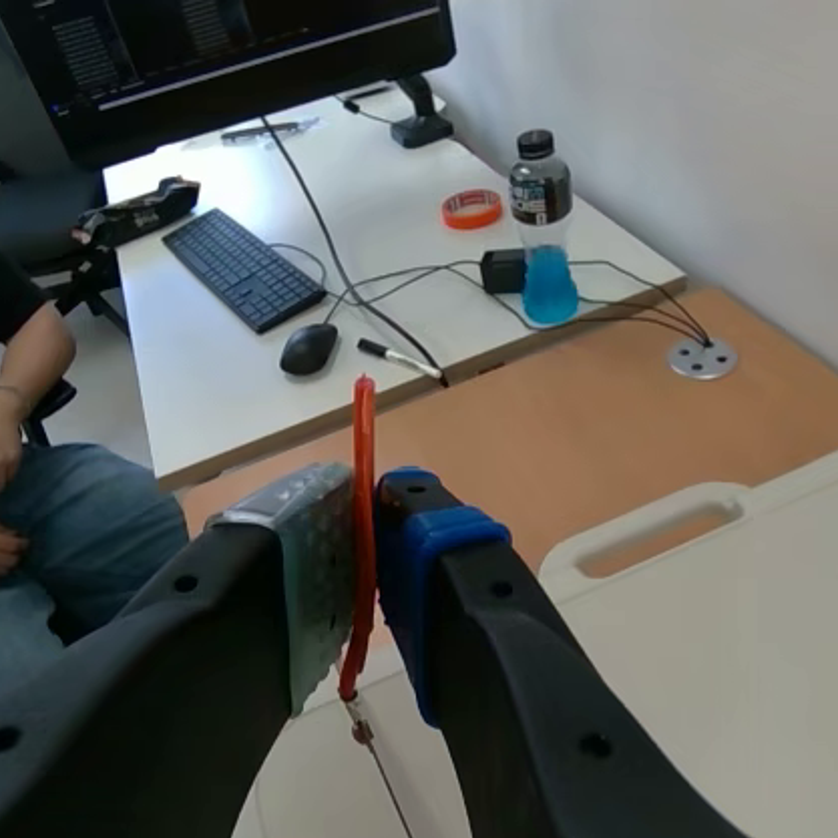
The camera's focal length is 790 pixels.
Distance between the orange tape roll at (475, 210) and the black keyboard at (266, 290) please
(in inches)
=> 13.1
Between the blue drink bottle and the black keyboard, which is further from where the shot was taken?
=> black keyboard
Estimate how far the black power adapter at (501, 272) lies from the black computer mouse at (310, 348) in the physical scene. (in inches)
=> 10.2
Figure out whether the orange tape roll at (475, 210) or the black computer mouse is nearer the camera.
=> black computer mouse
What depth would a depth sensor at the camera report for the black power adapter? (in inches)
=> 39.3
